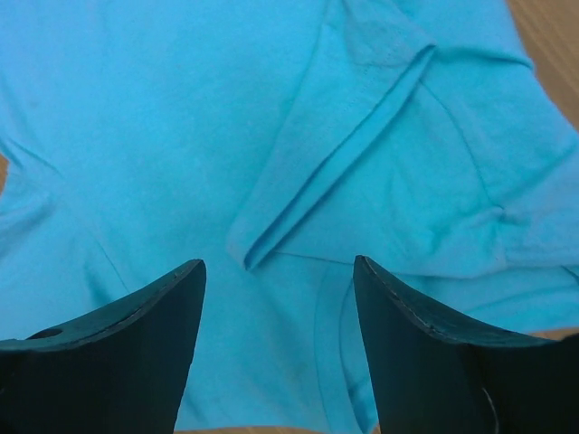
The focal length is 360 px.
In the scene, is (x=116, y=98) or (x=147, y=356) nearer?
(x=147, y=356)

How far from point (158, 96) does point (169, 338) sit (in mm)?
176

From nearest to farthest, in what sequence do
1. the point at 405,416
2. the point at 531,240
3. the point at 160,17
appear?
the point at 405,416 → the point at 531,240 → the point at 160,17

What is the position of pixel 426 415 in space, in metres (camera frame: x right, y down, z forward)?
(0.028, 0.040, 0.072)

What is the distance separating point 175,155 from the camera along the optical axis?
231 millimetres

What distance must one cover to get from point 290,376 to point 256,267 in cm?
7.5

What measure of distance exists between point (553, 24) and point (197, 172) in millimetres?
224

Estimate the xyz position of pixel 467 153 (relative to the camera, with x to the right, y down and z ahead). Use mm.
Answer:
(102, -39, 207)

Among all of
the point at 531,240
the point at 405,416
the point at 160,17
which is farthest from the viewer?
the point at 160,17

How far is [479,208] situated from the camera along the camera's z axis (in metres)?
0.205

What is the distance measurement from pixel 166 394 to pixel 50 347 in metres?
0.054

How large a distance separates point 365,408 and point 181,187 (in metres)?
0.184

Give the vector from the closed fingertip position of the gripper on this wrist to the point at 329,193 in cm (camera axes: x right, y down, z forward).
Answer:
(2.9, -3.6, 7.1)

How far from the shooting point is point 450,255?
20.9 cm

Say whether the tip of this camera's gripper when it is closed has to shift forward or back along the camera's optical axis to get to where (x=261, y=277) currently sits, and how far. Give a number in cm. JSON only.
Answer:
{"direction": "forward", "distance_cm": 8.1}

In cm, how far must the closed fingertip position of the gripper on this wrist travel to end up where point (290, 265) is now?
7.9

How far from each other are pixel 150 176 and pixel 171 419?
0.541 ft

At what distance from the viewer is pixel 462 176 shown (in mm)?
208

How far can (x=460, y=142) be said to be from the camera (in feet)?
0.678

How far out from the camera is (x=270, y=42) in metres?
0.218

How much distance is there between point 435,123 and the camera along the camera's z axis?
207 millimetres

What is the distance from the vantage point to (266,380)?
9.25 inches

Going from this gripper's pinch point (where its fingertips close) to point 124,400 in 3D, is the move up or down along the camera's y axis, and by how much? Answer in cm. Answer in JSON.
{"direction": "down", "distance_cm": 2.1}

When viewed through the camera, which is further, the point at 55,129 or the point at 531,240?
the point at 55,129

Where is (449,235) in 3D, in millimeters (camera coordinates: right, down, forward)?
(92, 9, 208)

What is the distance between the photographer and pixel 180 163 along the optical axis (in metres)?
0.231
